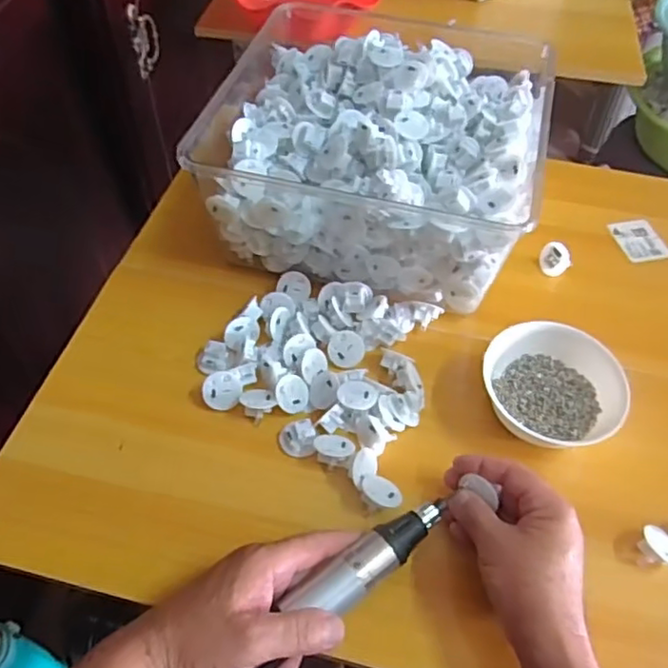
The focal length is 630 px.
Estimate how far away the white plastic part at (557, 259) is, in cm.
66.3
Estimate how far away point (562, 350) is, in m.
0.513
